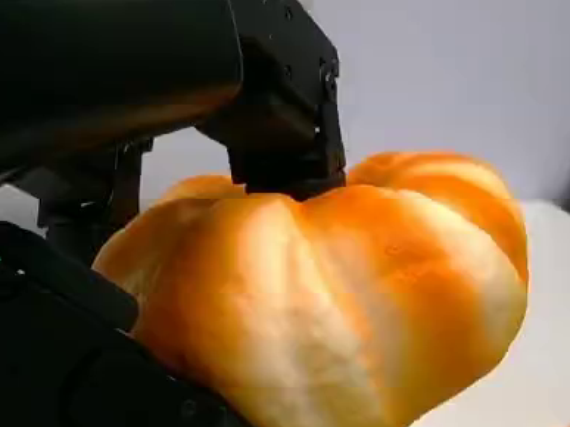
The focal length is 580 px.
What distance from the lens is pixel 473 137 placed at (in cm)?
52.2

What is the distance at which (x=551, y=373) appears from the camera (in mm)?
371

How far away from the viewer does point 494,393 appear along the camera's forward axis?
1.134 feet

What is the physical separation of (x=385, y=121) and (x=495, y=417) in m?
0.246

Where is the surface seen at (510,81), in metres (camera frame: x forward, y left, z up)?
(0.504, -0.188, 0.110)

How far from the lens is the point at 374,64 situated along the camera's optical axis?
448 millimetres

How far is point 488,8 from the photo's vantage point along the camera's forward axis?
459 mm

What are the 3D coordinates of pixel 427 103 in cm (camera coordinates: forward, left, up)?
(48.6, -11.6, 8.9)

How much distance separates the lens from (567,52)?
51.0 cm

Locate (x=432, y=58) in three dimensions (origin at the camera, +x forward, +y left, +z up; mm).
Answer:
(465, -114, 121)

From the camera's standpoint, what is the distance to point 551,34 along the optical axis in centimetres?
49.4

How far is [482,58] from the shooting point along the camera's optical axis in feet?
1.580

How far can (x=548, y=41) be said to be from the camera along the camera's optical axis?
0.497 m
